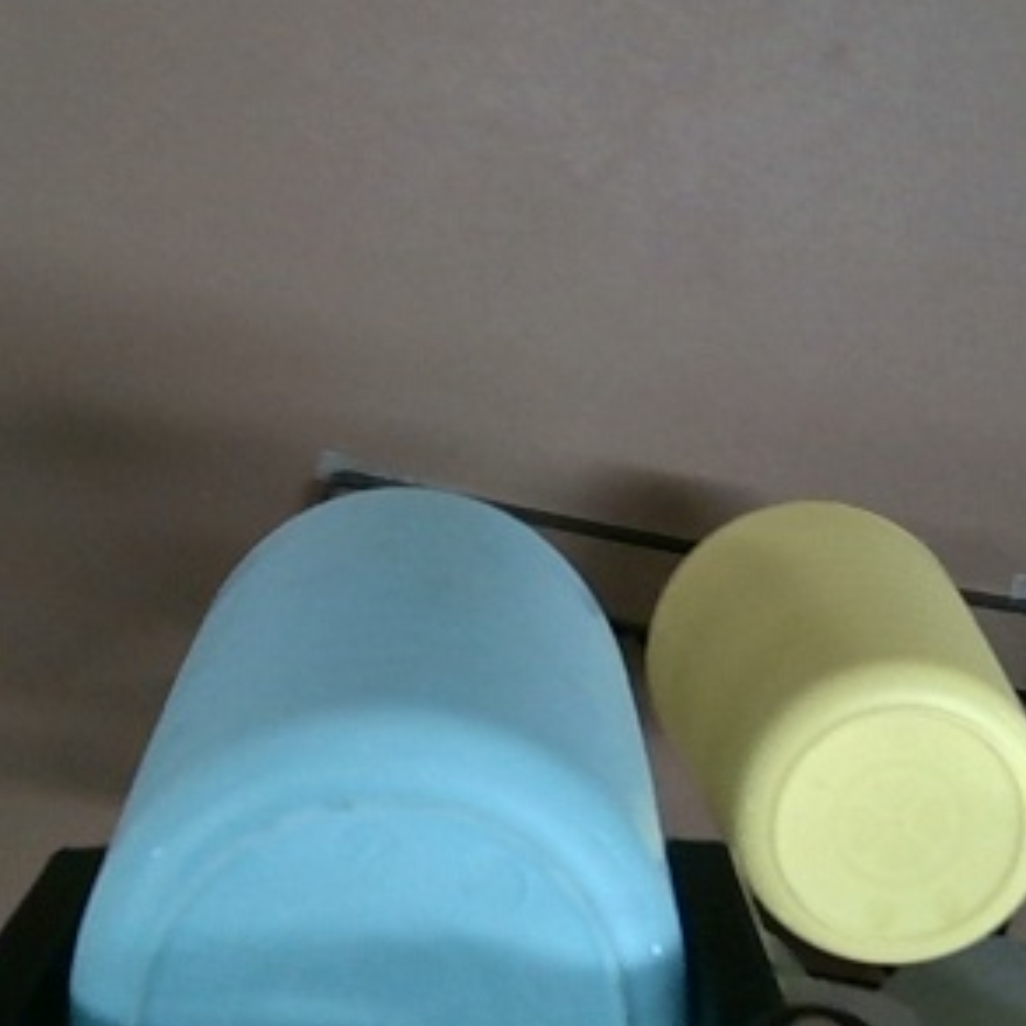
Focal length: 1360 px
Prompt: If you widened the canvas to add room next to the yellow cup at (x=856, y=730) on the side away from the light blue cup at (x=379, y=884), which edge would you extend, right or left?
Response: right

Prompt: Which way would a fan aimed from the yellow cup at (x=856, y=730) at the light blue cup at (x=379, y=884) push the air, right or left as seen by the camera?
Response: left

